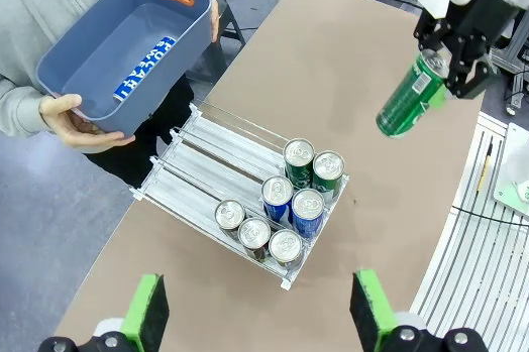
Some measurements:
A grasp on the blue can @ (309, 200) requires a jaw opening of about 47 millimeters.
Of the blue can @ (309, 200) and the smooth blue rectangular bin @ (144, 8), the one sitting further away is the smooth blue rectangular bin.
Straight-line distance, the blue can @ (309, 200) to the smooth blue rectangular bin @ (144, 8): 486 millimeters.
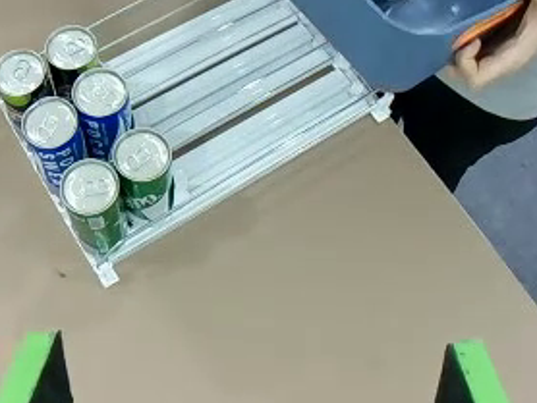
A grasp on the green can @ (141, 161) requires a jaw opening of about 46 millimeters.
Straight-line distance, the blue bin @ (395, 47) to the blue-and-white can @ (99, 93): 268 millimeters.
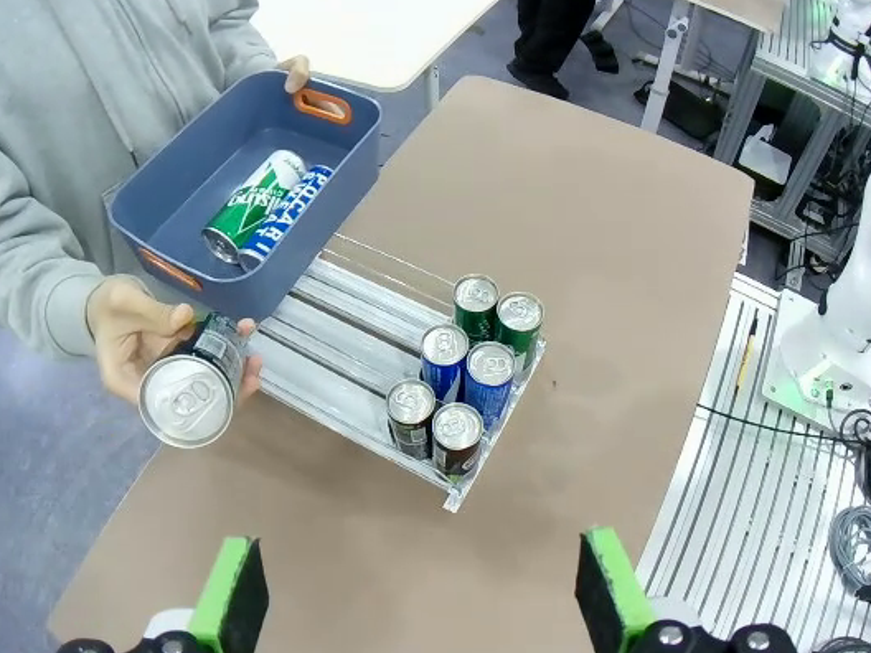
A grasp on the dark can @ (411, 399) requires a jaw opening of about 44 millimeters.
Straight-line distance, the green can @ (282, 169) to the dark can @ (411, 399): 276 millimeters.
